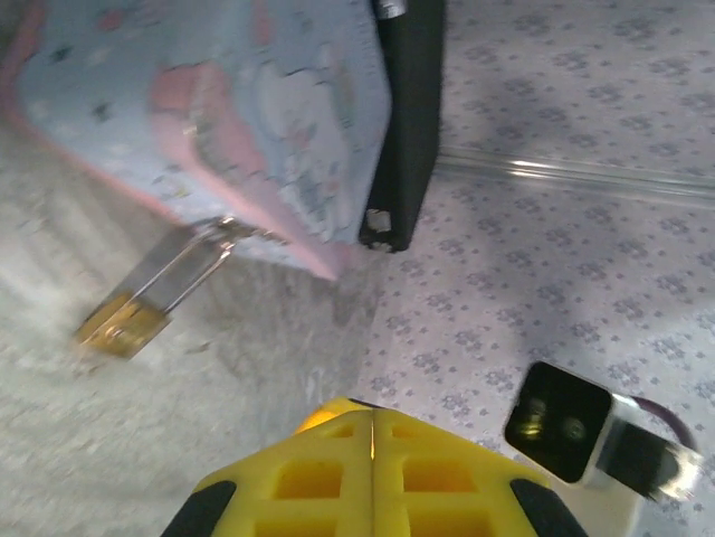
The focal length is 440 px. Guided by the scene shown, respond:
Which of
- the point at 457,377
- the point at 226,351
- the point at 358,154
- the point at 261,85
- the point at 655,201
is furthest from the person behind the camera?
the point at 655,201

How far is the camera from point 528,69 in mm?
679

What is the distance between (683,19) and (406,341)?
2.013 ft

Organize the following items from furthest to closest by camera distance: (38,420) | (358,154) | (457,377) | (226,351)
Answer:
1. (457,377)
2. (226,351)
3. (358,154)
4. (38,420)

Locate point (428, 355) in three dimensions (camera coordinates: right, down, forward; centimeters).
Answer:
(11.9, 15.6, 79.6)

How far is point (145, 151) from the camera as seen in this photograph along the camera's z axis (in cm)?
13.2

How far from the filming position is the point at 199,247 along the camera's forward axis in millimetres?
246

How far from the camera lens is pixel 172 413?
252 mm

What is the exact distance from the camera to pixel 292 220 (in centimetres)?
18.5

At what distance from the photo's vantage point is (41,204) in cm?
15.6

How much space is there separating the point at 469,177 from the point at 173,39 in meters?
0.852

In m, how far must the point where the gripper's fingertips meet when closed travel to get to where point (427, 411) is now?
0.713

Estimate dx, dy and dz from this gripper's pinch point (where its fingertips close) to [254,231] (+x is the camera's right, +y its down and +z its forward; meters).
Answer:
(-0.049, -0.052, 0.099)

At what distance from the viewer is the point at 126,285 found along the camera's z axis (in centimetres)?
20.1

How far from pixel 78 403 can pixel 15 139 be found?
110 mm

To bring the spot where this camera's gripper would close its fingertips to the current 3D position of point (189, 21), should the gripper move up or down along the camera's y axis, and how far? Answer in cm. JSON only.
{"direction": "up", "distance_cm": 10.3}

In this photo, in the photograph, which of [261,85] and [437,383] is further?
[437,383]

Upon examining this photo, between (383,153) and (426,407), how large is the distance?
1.647 feet

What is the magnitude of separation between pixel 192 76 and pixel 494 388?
74.3 centimetres

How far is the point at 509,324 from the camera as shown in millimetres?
793

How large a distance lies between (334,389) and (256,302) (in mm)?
295

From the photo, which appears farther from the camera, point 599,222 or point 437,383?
point 599,222

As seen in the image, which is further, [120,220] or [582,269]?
[582,269]

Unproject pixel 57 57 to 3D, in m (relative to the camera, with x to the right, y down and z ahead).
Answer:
(-0.091, -0.063, 0.130)

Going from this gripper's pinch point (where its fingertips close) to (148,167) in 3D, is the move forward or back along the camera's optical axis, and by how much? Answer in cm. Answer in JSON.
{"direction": "forward", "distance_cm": 5.3}

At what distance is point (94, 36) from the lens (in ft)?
0.419

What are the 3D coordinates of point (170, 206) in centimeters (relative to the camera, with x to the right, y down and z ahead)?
(-8.5, -2.8, 19.4)
